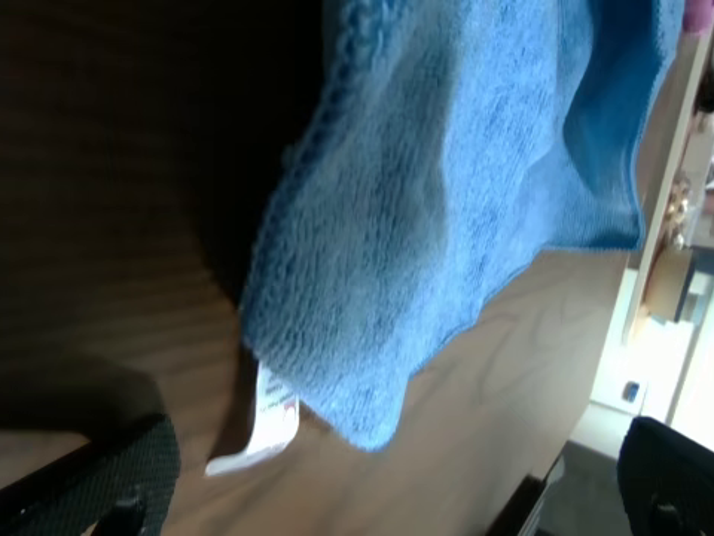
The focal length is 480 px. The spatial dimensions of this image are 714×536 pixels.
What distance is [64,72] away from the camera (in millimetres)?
75

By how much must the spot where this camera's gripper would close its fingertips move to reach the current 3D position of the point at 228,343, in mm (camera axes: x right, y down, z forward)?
(-36, -16, 20)

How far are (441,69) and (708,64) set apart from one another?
1.200 m

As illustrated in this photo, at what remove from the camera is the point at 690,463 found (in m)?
0.070

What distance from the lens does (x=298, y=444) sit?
14.9 cm

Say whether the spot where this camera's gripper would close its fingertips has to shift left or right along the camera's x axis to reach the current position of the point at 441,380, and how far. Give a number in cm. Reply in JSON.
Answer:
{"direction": "right", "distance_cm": 3.4}

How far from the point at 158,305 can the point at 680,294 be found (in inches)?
44.99

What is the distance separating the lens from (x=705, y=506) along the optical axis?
6.6 cm

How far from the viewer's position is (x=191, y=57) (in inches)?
3.51

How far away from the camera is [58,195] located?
0.078m

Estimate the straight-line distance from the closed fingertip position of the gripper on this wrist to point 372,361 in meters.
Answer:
0.031

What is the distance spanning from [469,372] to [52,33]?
0.234 meters

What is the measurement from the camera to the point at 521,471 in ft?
1.530

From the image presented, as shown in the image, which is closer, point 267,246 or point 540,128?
point 267,246

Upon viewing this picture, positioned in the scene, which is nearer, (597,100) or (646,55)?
(646,55)

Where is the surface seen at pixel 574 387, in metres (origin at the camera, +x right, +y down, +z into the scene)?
(0.298, 0.164, 0.637)

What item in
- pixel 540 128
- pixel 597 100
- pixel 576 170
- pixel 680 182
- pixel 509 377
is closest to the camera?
pixel 540 128

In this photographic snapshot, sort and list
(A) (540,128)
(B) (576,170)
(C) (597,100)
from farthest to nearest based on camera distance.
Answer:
1. (B) (576,170)
2. (C) (597,100)
3. (A) (540,128)

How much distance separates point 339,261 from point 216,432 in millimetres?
55

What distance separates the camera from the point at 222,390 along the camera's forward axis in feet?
0.387

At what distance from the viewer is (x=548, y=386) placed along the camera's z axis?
46.3 centimetres

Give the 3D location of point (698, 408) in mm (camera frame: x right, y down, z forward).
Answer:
(2210, 912, 2940)

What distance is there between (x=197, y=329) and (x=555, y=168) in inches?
8.35

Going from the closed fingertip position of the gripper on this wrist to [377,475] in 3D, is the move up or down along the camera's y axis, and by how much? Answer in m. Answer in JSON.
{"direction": "down", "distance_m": 0.053}

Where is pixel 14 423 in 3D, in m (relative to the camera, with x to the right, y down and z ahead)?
(-0.056, 0.025, 0.083)

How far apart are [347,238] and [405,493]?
0.175m
